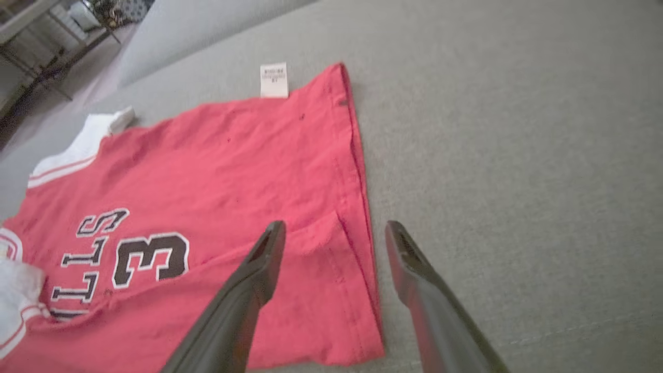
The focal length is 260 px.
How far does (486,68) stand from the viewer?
19.8cm

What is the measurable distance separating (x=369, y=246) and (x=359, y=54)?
191 mm

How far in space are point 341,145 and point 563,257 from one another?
15.3 cm

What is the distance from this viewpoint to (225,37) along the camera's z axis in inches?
20.91

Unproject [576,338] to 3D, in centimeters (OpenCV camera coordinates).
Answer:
(12.5, 6.7, 12.5)

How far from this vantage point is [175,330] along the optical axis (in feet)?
0.607

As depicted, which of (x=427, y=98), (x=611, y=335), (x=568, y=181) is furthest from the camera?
(x=427, y=98)

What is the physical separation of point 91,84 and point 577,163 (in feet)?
8.126

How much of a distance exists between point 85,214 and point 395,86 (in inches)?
12.91

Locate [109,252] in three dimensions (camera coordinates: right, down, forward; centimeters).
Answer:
(-20.1, 4.0, 22.5)

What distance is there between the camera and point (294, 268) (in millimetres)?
175

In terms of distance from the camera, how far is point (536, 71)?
0.185 metres

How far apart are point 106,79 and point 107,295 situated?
212.9 centimetres

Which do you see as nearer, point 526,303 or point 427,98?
point 526,303

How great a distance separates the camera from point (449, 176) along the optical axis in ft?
0.555

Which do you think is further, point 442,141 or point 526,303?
point 442,141

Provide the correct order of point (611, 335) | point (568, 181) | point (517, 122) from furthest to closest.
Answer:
point (517, 122), point (568, 181), point (611, 335)

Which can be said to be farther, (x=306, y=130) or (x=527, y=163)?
(x=306, y=130)

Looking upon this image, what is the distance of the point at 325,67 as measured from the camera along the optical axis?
0.249 meters

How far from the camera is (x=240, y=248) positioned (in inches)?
7.36

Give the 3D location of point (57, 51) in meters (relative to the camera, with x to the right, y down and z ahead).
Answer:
(-2.695, -1.536, 2.324)

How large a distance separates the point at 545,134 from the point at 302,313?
196mm

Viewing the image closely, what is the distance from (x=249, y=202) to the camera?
20.2 centimetres
